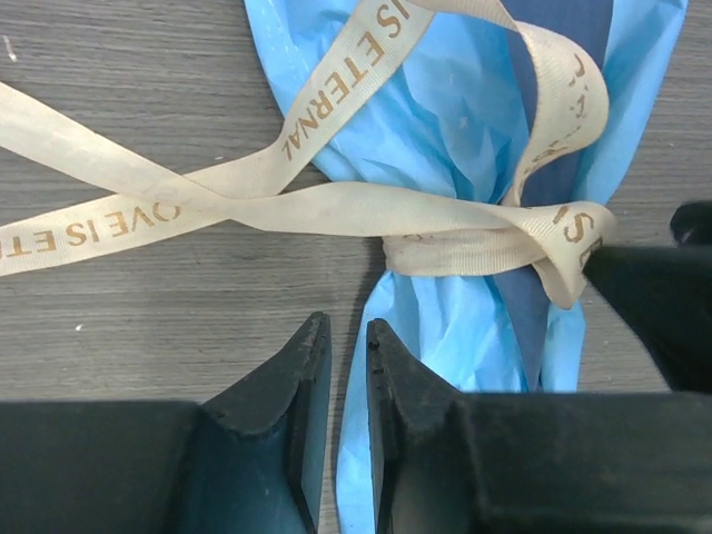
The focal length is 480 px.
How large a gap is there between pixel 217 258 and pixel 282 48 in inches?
3.69

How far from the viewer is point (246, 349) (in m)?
0.22

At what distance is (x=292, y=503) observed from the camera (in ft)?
0.22

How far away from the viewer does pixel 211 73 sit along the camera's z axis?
0.693 ft

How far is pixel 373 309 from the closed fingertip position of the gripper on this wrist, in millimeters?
56

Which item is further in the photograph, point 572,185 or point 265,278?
point 265,278

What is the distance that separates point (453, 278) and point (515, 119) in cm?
6.2

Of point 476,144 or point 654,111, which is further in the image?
point 654,111

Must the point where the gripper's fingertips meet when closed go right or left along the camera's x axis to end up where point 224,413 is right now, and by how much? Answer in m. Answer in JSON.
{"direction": "left", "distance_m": 0.017}

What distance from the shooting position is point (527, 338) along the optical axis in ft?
0.59

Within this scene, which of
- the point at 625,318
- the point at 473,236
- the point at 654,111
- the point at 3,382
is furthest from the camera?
the point at 654,111

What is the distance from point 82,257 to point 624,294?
204 millimetres

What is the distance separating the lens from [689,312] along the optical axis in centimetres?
12.0

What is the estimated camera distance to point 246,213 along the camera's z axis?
0.679ft

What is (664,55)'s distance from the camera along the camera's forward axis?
0.18 metres

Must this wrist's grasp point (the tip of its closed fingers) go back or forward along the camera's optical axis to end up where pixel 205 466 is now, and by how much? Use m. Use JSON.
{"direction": "back", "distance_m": 0.110}

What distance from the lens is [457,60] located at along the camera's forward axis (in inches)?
6.60

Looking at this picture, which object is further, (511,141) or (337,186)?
(337,186)

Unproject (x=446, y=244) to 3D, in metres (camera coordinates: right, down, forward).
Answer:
(0.032, -0.008, 0.169)

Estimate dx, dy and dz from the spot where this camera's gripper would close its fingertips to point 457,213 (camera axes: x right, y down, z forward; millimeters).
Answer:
(37, -37, 12)

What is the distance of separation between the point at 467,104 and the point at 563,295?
75mm

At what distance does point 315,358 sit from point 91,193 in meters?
0.15

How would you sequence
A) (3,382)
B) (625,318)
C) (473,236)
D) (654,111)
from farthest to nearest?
(654,111), (3,382), (473,236), (625,318)

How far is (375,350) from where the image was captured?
11.2 cm

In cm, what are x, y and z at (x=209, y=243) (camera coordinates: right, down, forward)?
(-6.5, -1.1, 21.2)

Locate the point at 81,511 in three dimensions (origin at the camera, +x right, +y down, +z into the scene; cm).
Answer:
(-1.7, 1.5, 2.9)

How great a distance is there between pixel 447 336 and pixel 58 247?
16.4cm
